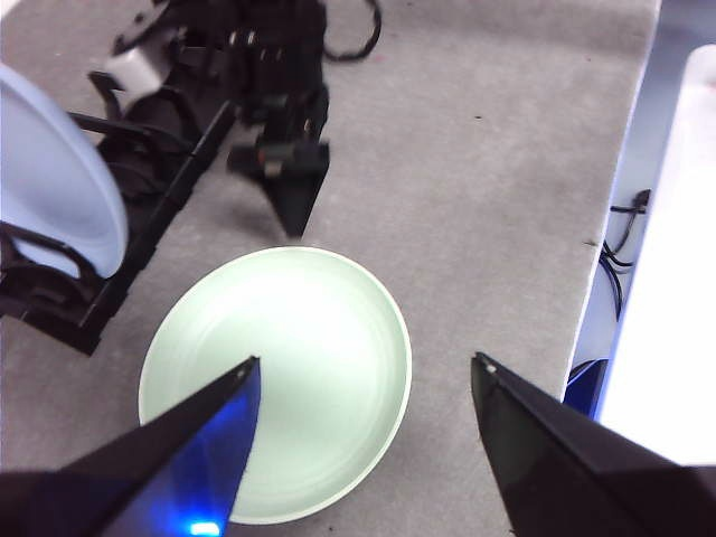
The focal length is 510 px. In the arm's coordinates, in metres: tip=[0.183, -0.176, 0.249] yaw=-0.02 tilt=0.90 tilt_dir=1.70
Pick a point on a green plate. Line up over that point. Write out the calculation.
Green plate: pixel (280, 380)
Going straight down, the gripper lands at: (437, 492)
Error right in the image ~ -0.114 m
Error up in the image ~ 0.081 m
Image right, in the arm's axes = (cos(yaw), sin(yaw)) = (cos(-0.02), sin(-0.02)) = (1.000, -0.020)
Image up, in the arm's axes = (-sin(yaw), cos(yaw)) = (0.020, 1.000)
Move = error right * image right + error up * image up = -0.114 * (1.000, -0.020) + 0.081 * (0.020, 1.000) = (-0.112, 0.083) m
Goal = tip + move = (0.183, -0.176) + (-0.112, 0.083) = (0.071, -0.093) m
Distance to move = sqrt((-0.112)**2 + 0.083**2) = 0.139 m
Lined up before the move (within 0.02 m)? 0.139 >= 0.02, so no
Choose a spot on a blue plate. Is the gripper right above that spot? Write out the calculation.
Blue plate: pixel (56, 179)
Going straight down, the gripper lands at: (437, 492)
Error right in the image ~ -0.272 m
Error up in the image ~ 0.222 m
Image right, in the arm's axes = (cos(yaw), sin(yaw)) = (cos(-0.02), sin(-0.02)) = (1.000, -0.020)
Image up, in the arm's axes = (-sin(yaw), cos(yaw)) = (0.020, 1.000)
Move = error right * image right + error up * image up = -0.272 * (1.000, -0.020) + 0.222 * (0.020, 1.000) = (-0.268, 0.227) m
Goal = tip + move = (0.183, -0.176) + (-0.268, 0.227) = (-0.085, 0.051) m
Distance to move = sqrt((-0.268)**2 + 0.227**2) = 0.351 m
Lined up (within 0.02 m)? 0.351 >= 0.02, so no
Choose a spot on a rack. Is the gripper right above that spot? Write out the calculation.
Rack: pixel (147, 190)
Going straight down, the gripper lands at: (437, 492)
Error right in the image ~ -0.245 m
Error up in the image ~ 0.260 m
Image right, in the arm's axes = (cos(yaw), sin(yaw)) = (cos(-0.02), sin(-0.02)) = (1.000, -0.020)
Image up, in the arm's axes = (-sin(yaw), cos(yaw)) = (0.020, 1.000)
Move = error right * image right + error up * image up = -0.245 * (1.000, -0.020) + 0.260 * (0.020, 1.000) = (-0.240, 0.265) m
Goal = tip + move = (0.183, -0.176) + (-0.240, 0.265) = (-0.057, 0.089) m
Distance to move = sqrt((-0.240)**2 + 0.265**2) = 0.358 m
Lined up (within 0.02 m)? 0.358 >= 0.02, so no
